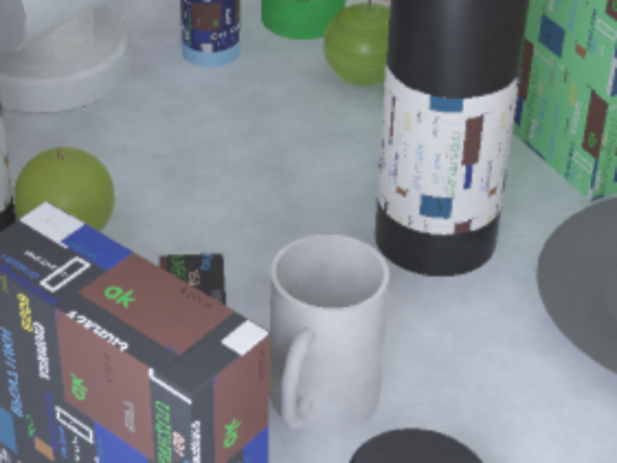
depth of the mug at (323, 336)
Tell me briefly. Answer: Estimated at 91.2 cm.
Ranking the surface at (352, 396) and the surface at (45, 7) by distance from the camera, which comes out farther? Tell me briefly. Answer: Probably the surface at (45, 7).
How far away from the viewer does the surface at (31, 69) sit? Answer in a sentence. Answer: The camera is 122.1 cm from the surface at (31, 69).
Estimate the camera's range to the surface at (490, 134). Tell me briefly. Answer: 101.5 cm from the camera.
Distance of the surface at (389, 183) from the lens? Answer in a sentence. Answer: The camera is 105.9 cm from the surface at (389, 183).
How distant is the surface at (45, 7) from the mug at (323, 336)? Tell me briefly. Answer: Straight line: 41.4 cm.
What distance is the surface at (66, 159) from the camera at? Answer in a sentence. Answer: I'd say 106.9 cm.
Measure the surface at (528, 141) to the surface at (31, 69), straight line. Answer in a sentence. Answer: I'd say 40.6 cm.
